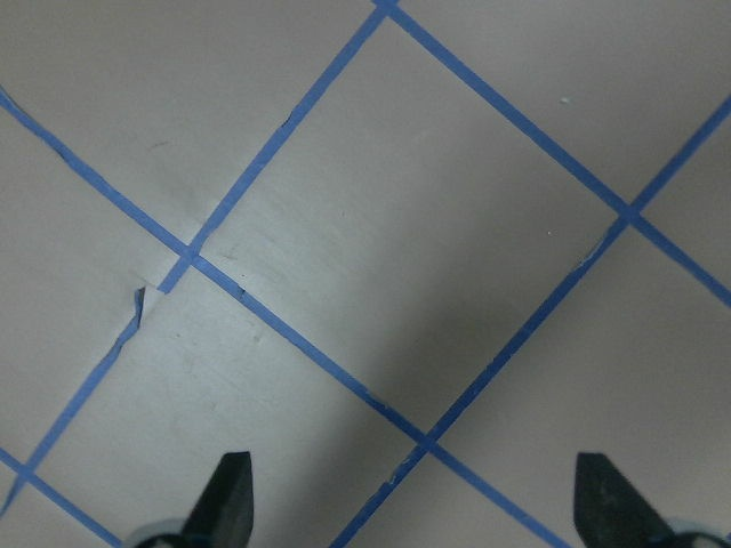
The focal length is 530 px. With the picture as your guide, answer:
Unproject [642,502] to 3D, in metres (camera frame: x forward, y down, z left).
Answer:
(0.117, 0.051, -0.060)

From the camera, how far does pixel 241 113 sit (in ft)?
1.38

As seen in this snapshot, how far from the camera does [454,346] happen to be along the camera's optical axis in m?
0.43

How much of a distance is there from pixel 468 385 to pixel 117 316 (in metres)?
0.30

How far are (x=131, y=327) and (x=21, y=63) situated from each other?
23.0 cm

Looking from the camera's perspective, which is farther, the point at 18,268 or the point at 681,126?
the point at 18,268

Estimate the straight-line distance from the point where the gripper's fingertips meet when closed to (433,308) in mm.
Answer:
275

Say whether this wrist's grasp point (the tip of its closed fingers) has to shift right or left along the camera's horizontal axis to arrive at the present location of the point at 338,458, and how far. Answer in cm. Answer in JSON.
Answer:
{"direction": "left", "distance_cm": 3.9}

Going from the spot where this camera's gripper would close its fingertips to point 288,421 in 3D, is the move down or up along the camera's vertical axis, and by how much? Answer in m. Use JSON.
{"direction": "down", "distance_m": 0.066}

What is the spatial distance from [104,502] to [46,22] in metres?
0.40

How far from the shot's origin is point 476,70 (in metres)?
0.41

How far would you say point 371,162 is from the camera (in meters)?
0.42

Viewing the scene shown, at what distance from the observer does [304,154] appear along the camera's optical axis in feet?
1.38

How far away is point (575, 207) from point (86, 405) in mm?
436

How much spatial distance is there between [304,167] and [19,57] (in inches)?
9.68

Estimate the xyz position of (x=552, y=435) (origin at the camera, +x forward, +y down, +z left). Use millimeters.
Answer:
(440, 136, -151)

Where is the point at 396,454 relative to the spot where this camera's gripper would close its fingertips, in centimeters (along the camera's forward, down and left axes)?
(28.1, 9.4, -1.0)

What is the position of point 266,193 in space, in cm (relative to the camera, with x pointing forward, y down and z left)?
(42.5, -6.4, 8.3)

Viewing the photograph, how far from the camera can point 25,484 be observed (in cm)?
44.9

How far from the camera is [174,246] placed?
0.43 m

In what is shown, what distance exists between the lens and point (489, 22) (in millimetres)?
409

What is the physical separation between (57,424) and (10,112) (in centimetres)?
26.2

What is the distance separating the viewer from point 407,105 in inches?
16.39
